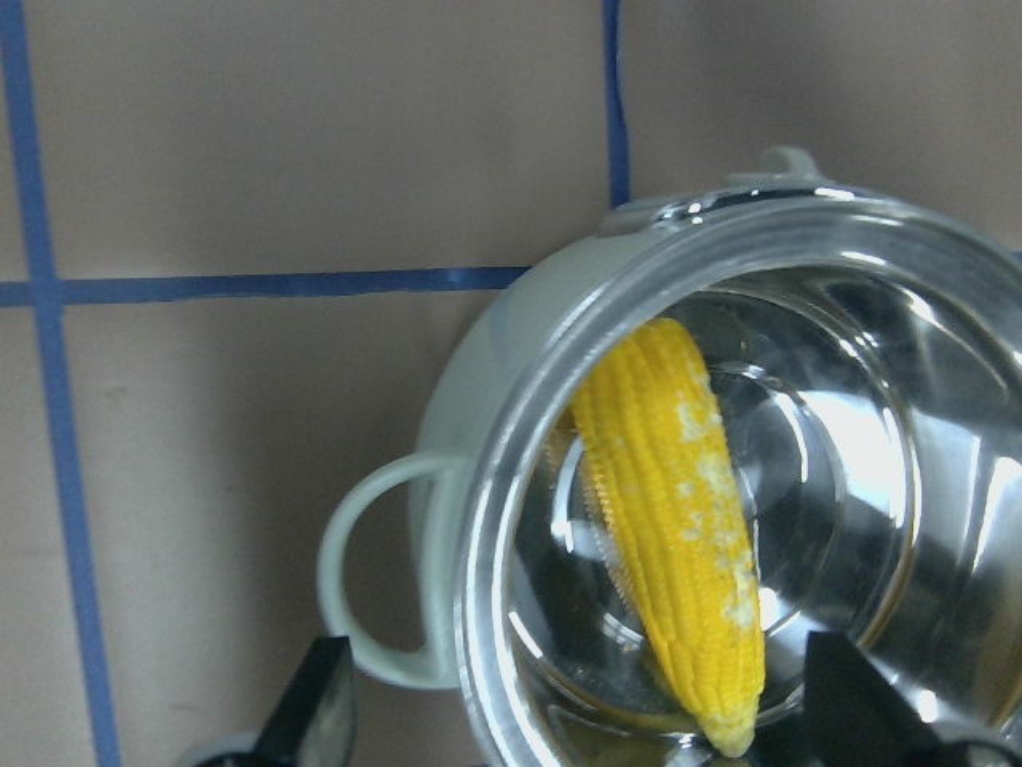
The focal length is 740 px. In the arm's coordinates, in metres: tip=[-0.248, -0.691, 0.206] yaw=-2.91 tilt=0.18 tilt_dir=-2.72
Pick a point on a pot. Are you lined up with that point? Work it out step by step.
Pot: at (853, 320)
Spot straight below the gripper: (472, 476)
Offset right in the image ≈ 0.157 m
Offset up in the image ≈ 0.071 m
Image right, in the arm's axes = (cos(yaw), sin(yaw)) = (cos(-2.91), sin(-2.91)) = (-0.973, -0.230)
Image up, in the arm's axes = (-sin(yaw), cos(yaw)) = (0.230, -0.973)
Move = offset right × image right + offset up × image up = 0.157 × (-0.973, -0.230) + 0.071 × (0.230, -0.973) = (-0.136, -0.105) m
New position = tip + move = (-0.248, -0.691) + (-0.136, -0.105) = (-0.384, -0.796) m
Length of the move = √((-0.136)² + (-0.105)²) = 0.172 m
Lined up (within 0.02 m)? 0.172 ≥ 0.02, so no
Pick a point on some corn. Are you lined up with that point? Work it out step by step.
Corn: at (644, 408)
Spot straight below the gripper: (472, 476)
Offset right in the image ≈ 0.053 m
Offset up in the image ≈ 0.040 m
Image right, in the arm's axes = (cos(yaw), sin(yaw)) = (cos(-2.91), sin(-2.91)) = (-0.973, -0.230)
Image up, in the arm's axes = (-sin(yaw), cos(yaw)) = (0.230, -0.973)
Move = offset right × image right + offset up × image up = 0.053 × (-0.973, -0.230) + 0.040 × (0.230, -0.973) = (-0.042, -0.051) m
New position = tip + move = (-0.248, -0.691) + (-0.042, -0.051) = (-0.290, -0.742) m
Length of the move = √((-0.042)² + (-0.051)²) = 0.066 m
Lined up (within 0.02 m)? 0.066 ≥ 0.02, so no
